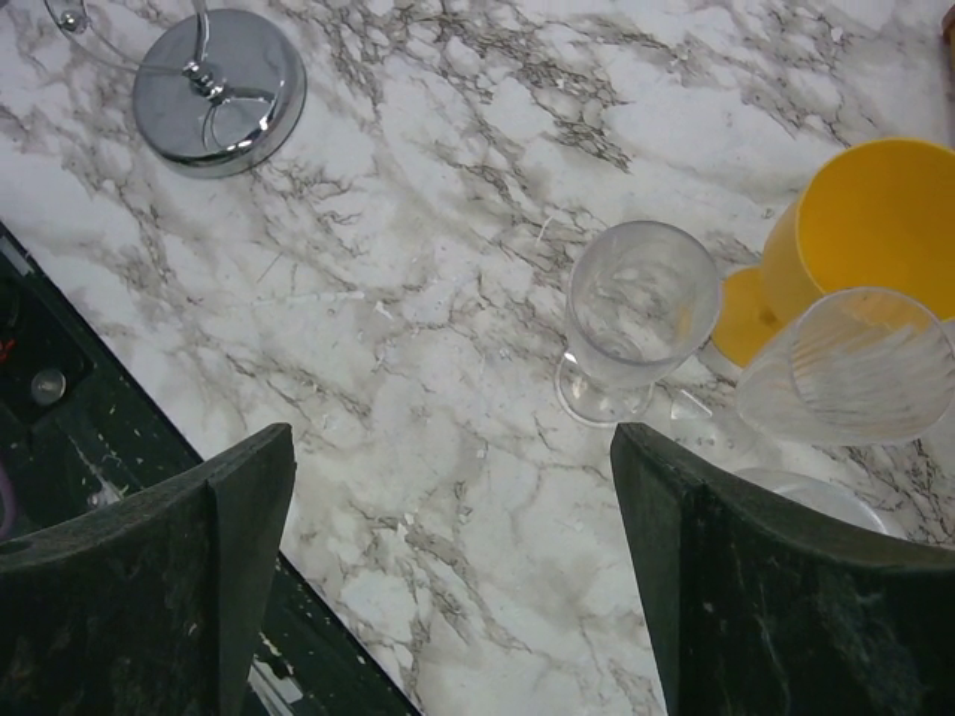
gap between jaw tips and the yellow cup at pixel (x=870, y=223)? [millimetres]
~243 millimetres
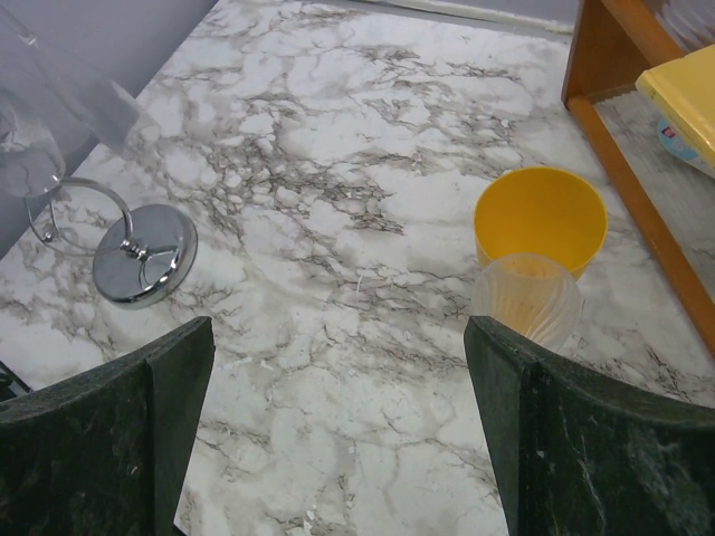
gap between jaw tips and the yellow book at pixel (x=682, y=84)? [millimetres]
~296 millimetres
